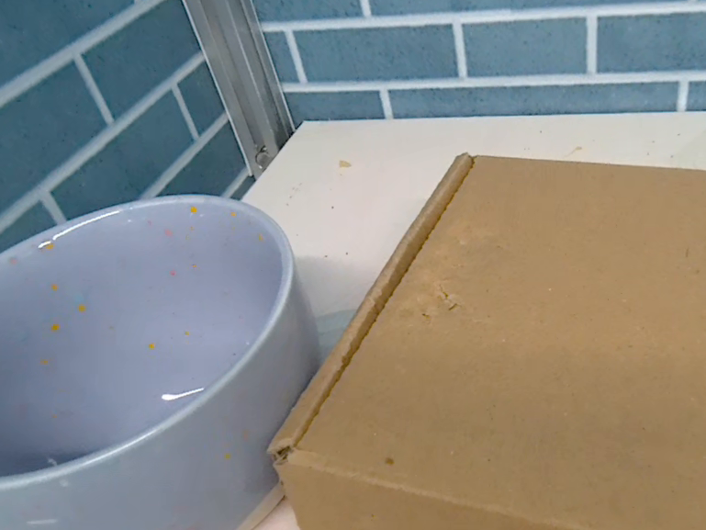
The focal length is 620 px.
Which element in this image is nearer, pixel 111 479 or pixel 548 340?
pixel 111 479

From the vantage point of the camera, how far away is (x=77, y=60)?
0.40 m

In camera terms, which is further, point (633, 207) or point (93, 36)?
point (93, 36)

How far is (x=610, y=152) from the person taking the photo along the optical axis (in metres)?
0.36

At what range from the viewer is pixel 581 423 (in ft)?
0.50

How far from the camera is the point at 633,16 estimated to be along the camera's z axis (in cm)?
39.7

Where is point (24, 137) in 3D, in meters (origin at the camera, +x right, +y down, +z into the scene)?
(-0.154, -0.055, 0.368)

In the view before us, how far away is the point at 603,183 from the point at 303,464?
155 millimetres

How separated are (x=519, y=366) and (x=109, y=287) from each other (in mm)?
155

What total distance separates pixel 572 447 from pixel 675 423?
28 mm

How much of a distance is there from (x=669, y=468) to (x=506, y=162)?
160 mm

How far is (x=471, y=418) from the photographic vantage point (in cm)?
16.5

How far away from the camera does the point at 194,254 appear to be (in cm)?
24.9

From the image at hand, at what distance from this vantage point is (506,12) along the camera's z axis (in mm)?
430

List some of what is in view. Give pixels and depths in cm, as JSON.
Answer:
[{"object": "lavender cup", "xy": [94, 387], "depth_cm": 25.6}]

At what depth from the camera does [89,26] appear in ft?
1.34

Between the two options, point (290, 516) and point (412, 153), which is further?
point (412, 153)

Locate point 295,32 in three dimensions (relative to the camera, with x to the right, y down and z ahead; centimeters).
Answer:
(-3.4, -15.4, 50.0)
